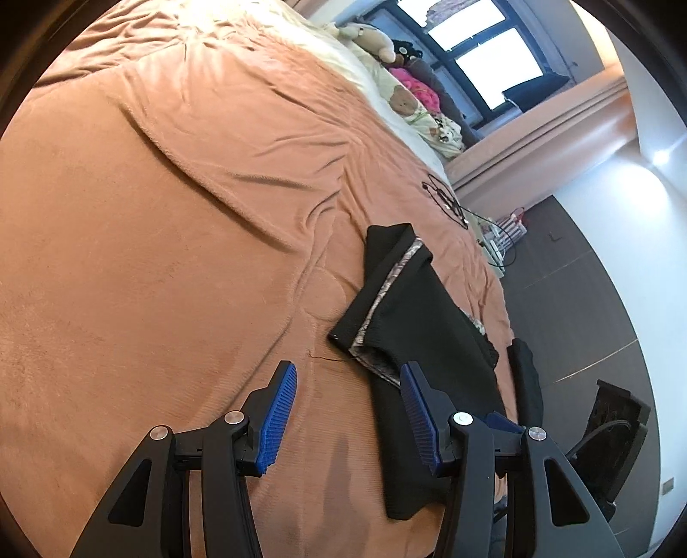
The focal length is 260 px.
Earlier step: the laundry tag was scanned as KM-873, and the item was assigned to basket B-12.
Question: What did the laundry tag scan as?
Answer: KM-873

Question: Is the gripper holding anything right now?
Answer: No, the gripper's fingers are open and not holding anything.

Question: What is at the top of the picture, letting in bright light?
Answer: It is a window with a dark frame.

Question: depth from camera for the bedspread @ (171, 214)
Answer: approx. 5.6 inches

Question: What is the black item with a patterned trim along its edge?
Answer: A piece of black fabric, possibly clothing

